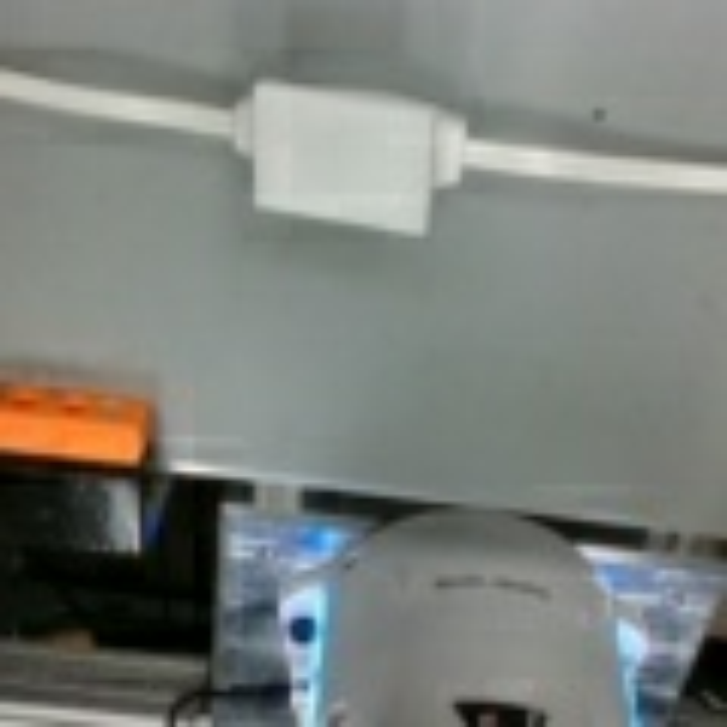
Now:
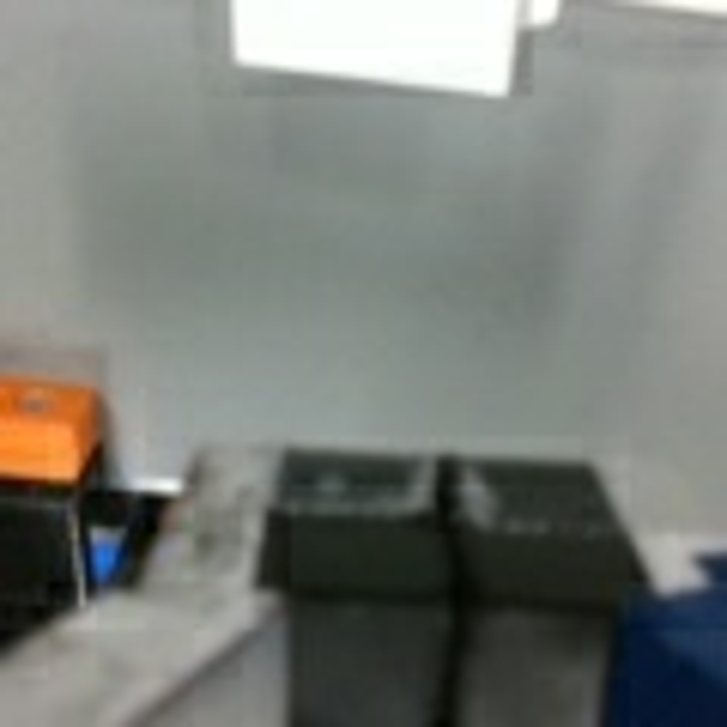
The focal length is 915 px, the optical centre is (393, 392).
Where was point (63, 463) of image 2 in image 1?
[129, 450]
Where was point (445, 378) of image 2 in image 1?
[394, 396]
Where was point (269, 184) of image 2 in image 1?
[274, 267]
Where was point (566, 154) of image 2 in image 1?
[471, 251]
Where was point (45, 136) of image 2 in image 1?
[125, 235]
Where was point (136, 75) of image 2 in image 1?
[187, 198]
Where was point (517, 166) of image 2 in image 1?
[440, 258]
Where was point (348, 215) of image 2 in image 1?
[327, 287]
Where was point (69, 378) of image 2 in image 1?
[133, 392]
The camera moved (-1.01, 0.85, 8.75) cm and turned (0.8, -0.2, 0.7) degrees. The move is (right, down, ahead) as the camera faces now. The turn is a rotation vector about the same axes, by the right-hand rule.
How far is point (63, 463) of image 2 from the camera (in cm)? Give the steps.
Match in image 1: (129, 450)
Lens distortion: small
Corrected for the turn = (129, 450) rotated by (-0.8, 0.2, -0.7) degrees = (133, 466)
Shift in x = 133 - 63 = 70 px
Pixels from centre = 133 - 393 = -260 px
Depth = (focal length * move right - pixels from centre * move ahead) / shift = (915 * (-1.01) - (-260) * 8.75) / 70 = (-924.15 - (-2275)) / 70 = 1350.85 / 70 = 19.3 cm
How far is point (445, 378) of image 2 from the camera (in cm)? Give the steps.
Match in image 1: (394, 396)
Lens distortion: small
Corrected for the turn = (394, 396) rotated by (-0.8, 0.2, -0.7) degrees = (397, 409)
Shift in x = 397 - 445 = -48 px
Pixels from centre = 397 - 393 = 4 px
Depth = (focal length * move right - pixels from centre * move ahead) / shift = (915 * (-1.01) - 4 * 8.75) / (-48) = (-924.15 - 35) / (-48) = -959.15 / (-48) = 20.0 cm
